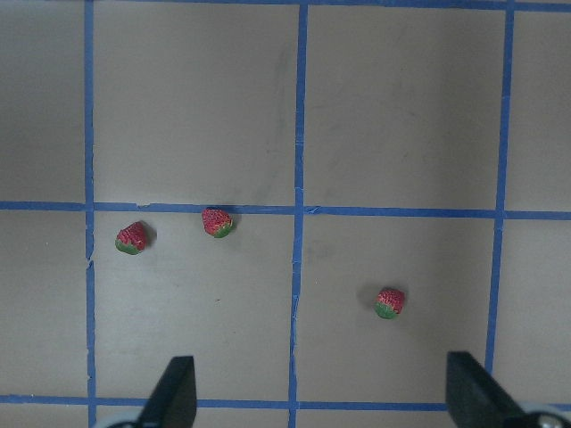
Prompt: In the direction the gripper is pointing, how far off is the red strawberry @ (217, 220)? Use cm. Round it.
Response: ~30 centimetres

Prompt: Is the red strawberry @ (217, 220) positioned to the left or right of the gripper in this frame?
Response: Left

